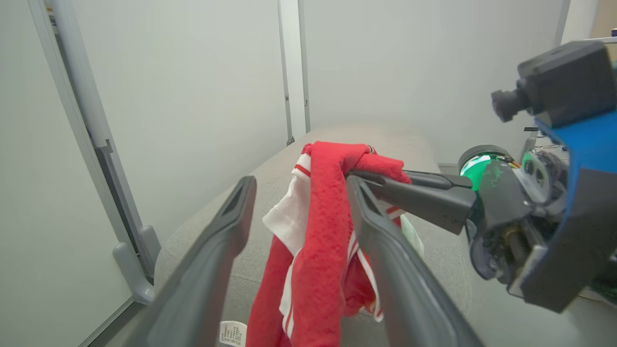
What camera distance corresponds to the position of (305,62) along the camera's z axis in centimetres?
130.7

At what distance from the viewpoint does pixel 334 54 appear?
1244 mm

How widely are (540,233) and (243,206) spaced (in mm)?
137

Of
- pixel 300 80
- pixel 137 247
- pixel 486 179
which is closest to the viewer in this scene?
pixel 486 179

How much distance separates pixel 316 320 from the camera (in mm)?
110

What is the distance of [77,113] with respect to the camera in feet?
1.637

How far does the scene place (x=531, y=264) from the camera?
0.337ft

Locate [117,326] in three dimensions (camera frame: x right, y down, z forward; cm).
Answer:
(-54.6, 45.8, 64.2)

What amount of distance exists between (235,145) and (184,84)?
0.346 metres

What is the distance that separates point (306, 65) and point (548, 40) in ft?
3.650

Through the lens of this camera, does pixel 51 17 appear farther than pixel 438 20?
No

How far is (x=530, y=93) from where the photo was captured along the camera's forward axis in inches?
4.35

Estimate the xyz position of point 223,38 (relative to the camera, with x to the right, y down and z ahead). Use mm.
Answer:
(-333, -503, 913)

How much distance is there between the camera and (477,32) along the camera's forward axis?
103.8 cm

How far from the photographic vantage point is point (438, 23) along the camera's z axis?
1060mm

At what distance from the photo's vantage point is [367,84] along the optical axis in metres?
1.260

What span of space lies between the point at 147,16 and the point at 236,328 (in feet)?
2.564

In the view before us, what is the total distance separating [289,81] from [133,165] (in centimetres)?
98.4

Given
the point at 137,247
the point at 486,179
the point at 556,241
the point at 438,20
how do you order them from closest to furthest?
the point at 556,241 < the point at 486,179 < the point at 137,247 < the point at 438,20

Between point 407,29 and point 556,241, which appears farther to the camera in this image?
point 407,29

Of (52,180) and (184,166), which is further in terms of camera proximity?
(184,166)

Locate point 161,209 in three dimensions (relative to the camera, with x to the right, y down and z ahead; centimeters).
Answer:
(-45.6, 13.4, 72.1)

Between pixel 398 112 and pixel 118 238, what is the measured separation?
1.290 m
